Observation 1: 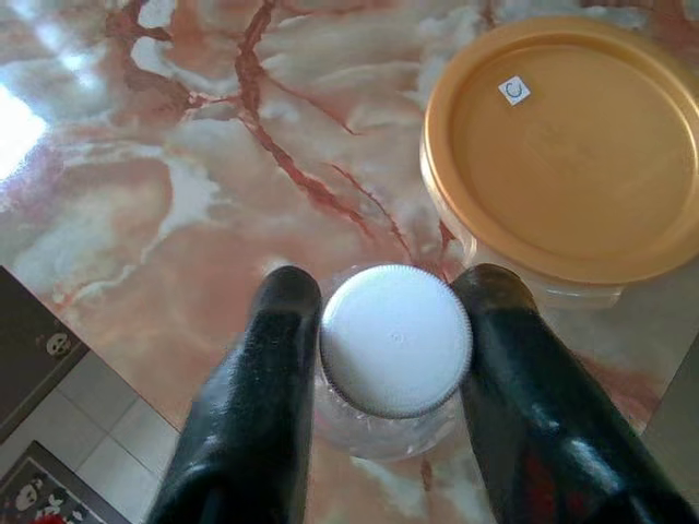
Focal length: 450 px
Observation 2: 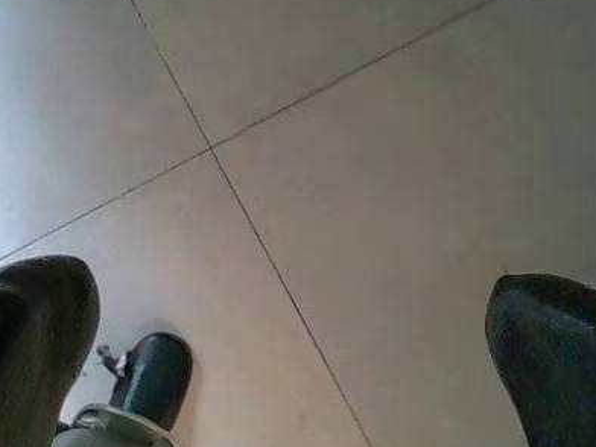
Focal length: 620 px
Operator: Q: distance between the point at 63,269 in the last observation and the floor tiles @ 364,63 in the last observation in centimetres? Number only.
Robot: 61.6
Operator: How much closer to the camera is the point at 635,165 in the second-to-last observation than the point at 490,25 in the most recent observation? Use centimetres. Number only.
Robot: 49.8
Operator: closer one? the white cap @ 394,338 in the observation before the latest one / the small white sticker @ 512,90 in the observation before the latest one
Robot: white cap
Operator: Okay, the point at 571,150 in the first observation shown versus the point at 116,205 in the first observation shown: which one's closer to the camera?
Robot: point at 571,150 in the first observation shown
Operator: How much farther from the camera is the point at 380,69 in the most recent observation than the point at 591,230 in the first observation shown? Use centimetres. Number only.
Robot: 48.6
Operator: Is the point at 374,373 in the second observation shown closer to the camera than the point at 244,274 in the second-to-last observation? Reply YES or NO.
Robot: NO
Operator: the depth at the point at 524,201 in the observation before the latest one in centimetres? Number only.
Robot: 18.8
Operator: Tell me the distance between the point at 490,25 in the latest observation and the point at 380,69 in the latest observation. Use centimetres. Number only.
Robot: 13.3
